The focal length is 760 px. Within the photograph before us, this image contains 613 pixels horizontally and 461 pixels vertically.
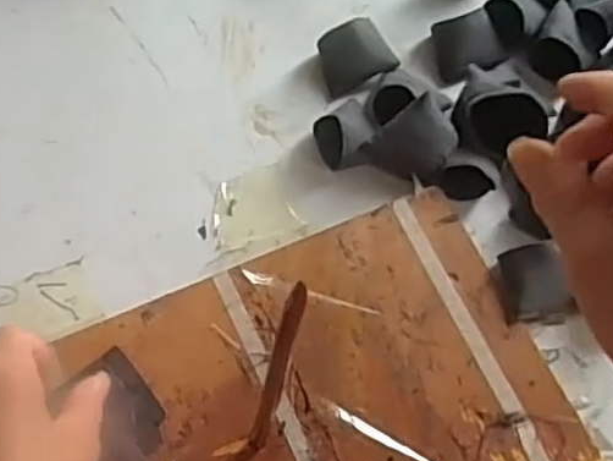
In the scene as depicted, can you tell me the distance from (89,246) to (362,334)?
0.515 feet

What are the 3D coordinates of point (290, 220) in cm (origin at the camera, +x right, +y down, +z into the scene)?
(-1.1, -0.5, 43.8)

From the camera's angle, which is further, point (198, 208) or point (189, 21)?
point (189, 21)

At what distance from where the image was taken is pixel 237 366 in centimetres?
39.0

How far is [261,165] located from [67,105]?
124 mm

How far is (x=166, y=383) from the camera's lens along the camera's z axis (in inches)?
15.00

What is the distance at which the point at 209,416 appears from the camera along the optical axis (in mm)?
379

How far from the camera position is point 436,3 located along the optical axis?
513 mm

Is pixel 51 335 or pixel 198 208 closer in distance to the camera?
pixel 51 335

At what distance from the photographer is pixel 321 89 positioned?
47.2 cm

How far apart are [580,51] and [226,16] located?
8.31 inches

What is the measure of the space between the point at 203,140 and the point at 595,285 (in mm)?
248

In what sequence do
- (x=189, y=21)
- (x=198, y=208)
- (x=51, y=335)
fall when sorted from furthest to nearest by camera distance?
1. (x=189, y=21)
2. (x=198, y=208)
3. (x=51, y=335)

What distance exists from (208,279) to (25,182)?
0.125 metres

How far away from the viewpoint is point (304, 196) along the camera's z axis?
0.444 m

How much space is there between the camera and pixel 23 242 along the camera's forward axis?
0.411 m

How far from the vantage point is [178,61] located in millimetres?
470

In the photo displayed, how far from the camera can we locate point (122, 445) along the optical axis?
363 millimetres

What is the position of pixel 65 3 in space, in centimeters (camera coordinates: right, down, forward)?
(-15.6, -14.7, 47.4)

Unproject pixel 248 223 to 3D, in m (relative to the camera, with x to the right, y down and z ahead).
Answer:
(-0.035, -0.004, 0.435)

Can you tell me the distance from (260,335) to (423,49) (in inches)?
8.38

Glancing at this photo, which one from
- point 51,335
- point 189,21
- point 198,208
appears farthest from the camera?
point 189,21
